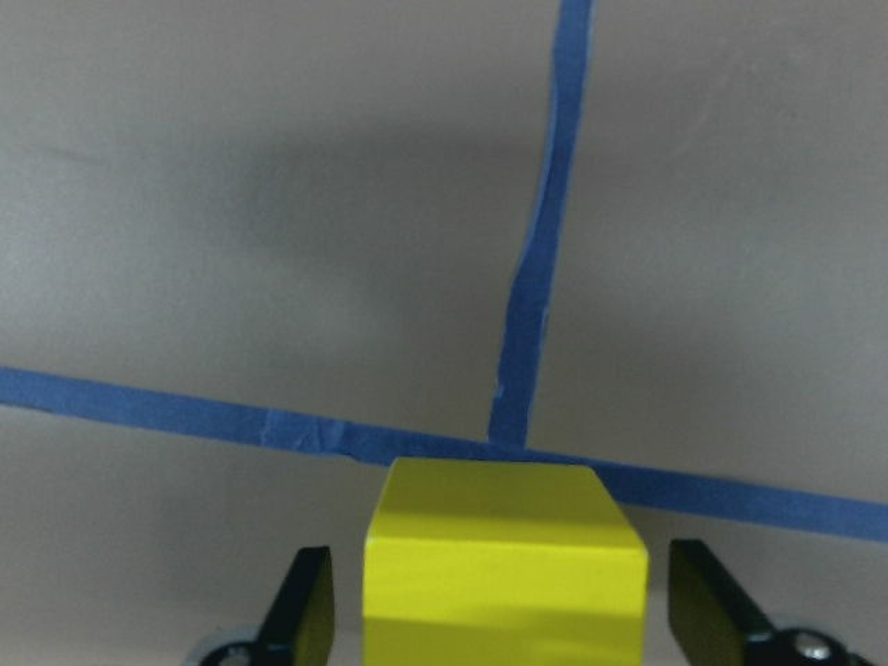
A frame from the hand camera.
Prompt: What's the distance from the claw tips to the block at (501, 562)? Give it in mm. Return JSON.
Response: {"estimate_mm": 48}

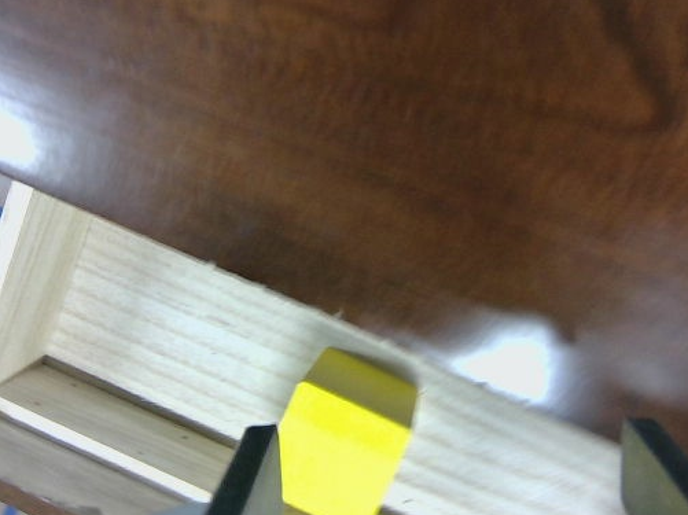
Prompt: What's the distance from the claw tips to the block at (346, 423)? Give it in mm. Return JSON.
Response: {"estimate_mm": 114}

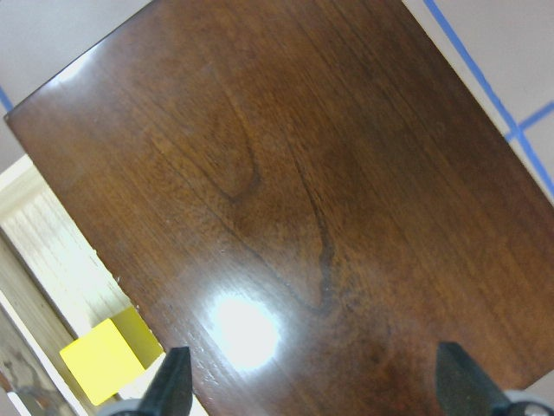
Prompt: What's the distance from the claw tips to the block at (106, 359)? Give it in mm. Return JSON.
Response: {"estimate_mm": 211}

